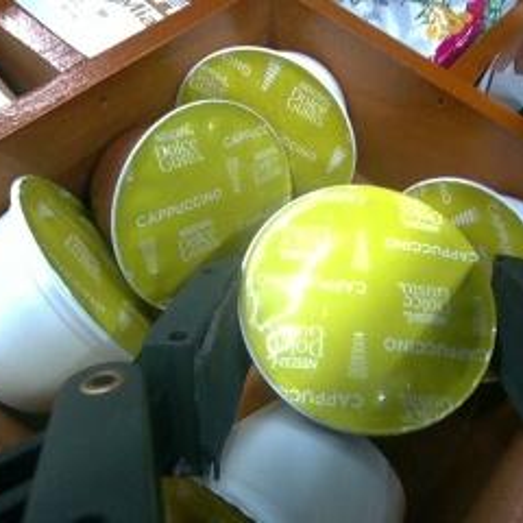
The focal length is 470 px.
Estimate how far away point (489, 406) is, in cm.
12.3
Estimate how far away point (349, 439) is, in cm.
7.9
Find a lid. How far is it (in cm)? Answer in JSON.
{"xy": [367, 301], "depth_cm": 8.4}
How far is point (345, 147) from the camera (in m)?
0.127
